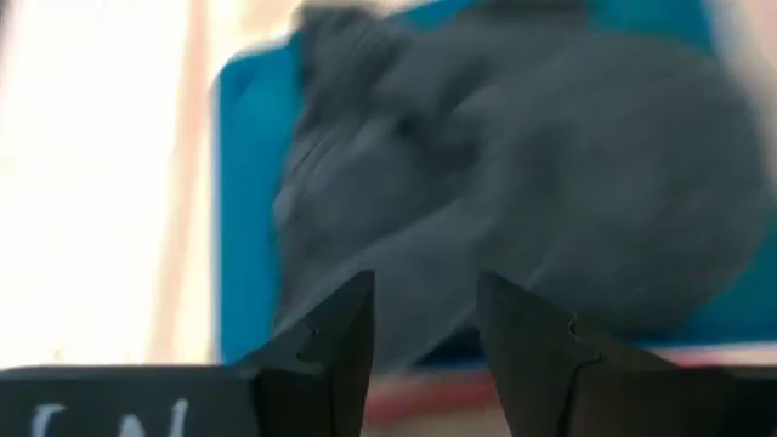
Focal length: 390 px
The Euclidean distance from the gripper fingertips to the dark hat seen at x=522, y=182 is 66 millimetres.
